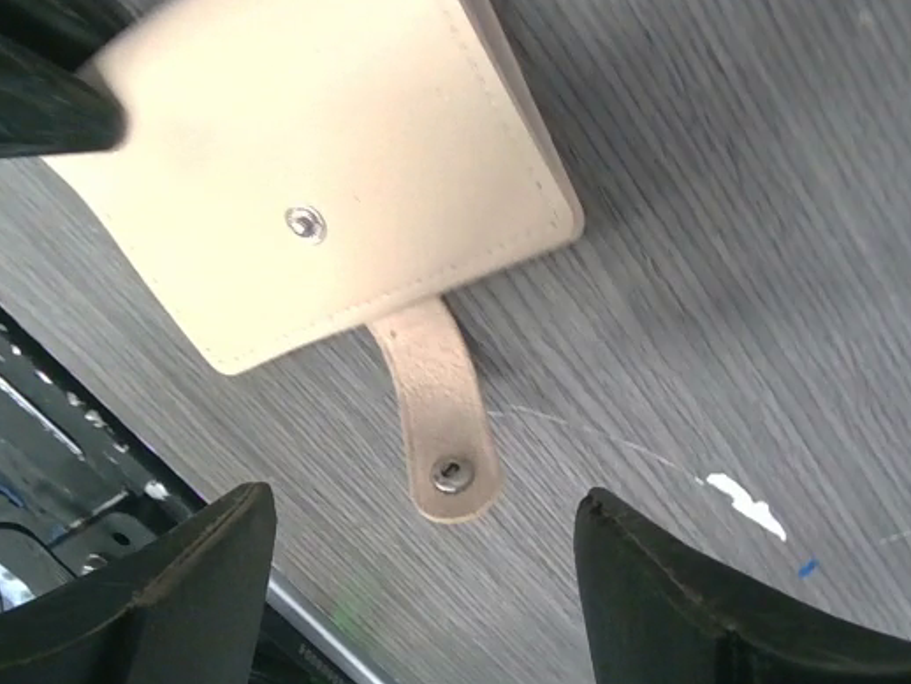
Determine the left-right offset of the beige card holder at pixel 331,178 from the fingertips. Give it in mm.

17 millimeters to the left

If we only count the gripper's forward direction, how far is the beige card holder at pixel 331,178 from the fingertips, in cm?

about 5.1 centimeters

